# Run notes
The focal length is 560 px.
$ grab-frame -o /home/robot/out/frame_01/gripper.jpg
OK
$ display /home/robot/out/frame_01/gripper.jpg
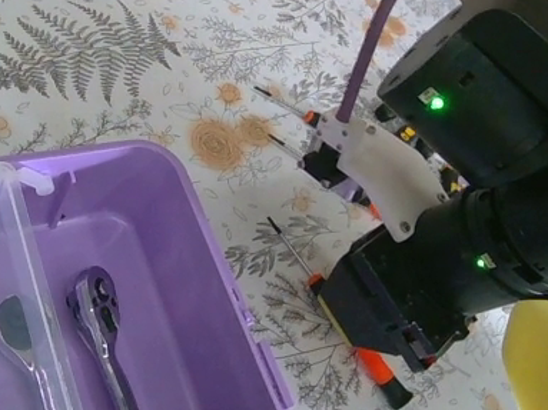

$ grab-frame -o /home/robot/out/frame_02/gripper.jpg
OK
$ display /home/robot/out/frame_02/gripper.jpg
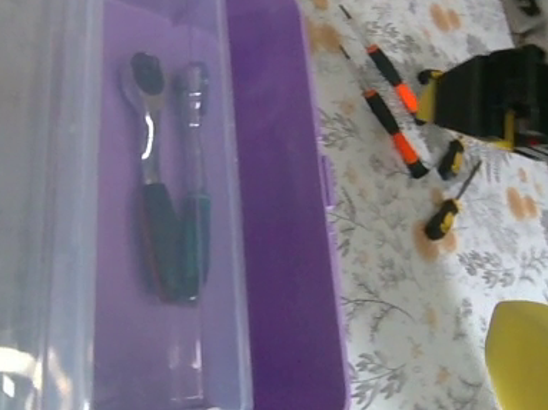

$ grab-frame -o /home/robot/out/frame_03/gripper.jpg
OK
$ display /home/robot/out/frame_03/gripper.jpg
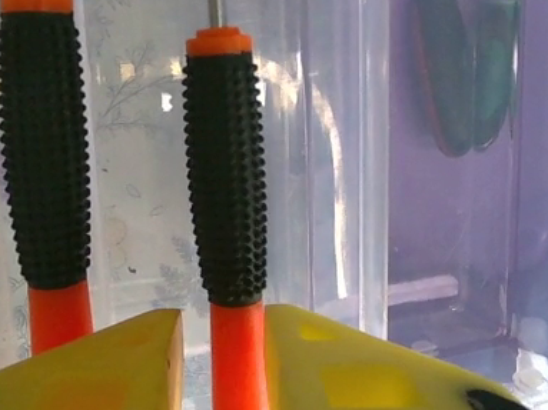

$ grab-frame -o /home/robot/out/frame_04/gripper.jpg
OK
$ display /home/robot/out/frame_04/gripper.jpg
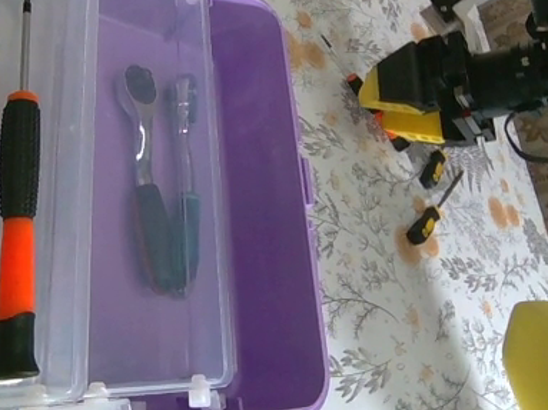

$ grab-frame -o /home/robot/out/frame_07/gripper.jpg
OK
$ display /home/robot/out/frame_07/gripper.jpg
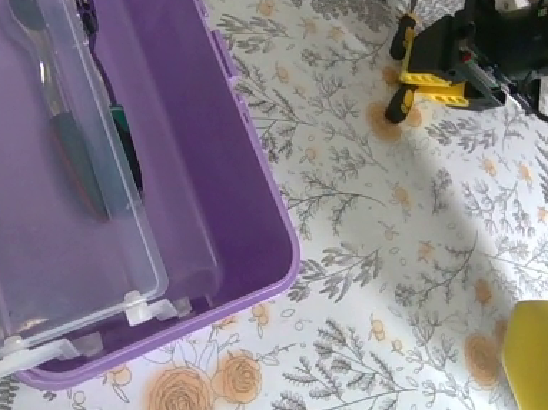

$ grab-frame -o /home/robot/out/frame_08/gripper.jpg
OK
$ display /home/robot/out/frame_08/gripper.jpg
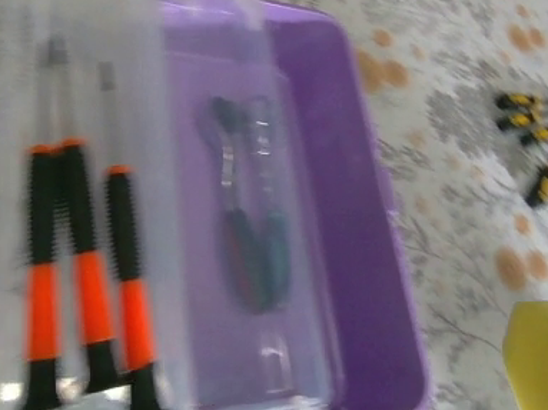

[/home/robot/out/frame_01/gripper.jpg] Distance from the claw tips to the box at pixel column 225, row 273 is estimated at 18.2 cm.
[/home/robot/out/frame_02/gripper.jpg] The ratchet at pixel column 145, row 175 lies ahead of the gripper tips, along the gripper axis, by 21.3 cm.
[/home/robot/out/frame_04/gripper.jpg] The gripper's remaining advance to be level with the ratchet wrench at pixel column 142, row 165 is 24.3 cm.
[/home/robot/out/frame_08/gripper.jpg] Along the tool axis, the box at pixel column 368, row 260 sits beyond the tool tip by 21.0 cm.
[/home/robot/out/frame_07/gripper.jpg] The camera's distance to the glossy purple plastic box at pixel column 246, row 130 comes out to 29.6 cm.
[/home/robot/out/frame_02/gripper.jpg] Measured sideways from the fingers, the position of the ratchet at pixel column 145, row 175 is 4.4 cm left.
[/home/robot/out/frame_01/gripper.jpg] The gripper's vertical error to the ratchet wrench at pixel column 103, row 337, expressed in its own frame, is 14.8 cm down.
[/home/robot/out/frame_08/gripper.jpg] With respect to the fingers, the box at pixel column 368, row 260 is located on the right.
